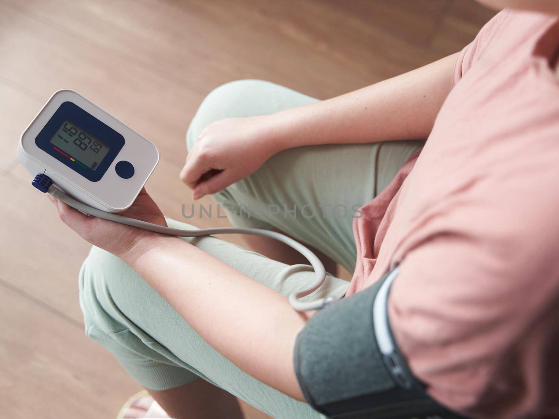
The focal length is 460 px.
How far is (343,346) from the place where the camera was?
38 cm

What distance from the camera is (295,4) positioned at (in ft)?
4.48

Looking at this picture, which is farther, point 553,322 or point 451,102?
point 451,102

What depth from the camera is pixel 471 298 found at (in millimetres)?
316

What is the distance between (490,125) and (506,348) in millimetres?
174

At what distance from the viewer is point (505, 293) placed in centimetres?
31

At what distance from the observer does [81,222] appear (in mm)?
602

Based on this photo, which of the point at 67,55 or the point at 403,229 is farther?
the point at 67,55

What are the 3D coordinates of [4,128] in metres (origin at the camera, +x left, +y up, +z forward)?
(0.67, 0.20, 1.11)

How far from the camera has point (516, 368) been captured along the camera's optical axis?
1.04ft

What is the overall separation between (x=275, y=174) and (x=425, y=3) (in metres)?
1.01

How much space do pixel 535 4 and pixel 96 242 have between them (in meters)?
0.53

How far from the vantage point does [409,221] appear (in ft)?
1.33

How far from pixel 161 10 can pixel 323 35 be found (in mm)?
468

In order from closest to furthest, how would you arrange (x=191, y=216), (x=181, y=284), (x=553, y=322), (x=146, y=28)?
(x=553, y=322), (x=181, y=284), (x=191, y=216), (x=146, y=28)

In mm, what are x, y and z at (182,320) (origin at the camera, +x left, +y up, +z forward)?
(121, -139, 573)

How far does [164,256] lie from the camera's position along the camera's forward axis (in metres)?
0.56

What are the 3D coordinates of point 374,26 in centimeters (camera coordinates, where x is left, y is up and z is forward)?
(-28, 54, 135)

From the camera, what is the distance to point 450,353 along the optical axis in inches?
13.0

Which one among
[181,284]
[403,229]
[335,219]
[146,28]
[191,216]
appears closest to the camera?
[403,229]

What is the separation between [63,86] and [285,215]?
0.80 metres

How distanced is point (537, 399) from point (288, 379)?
0.20 m

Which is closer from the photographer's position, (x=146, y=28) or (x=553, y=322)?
(x=553, y=322)
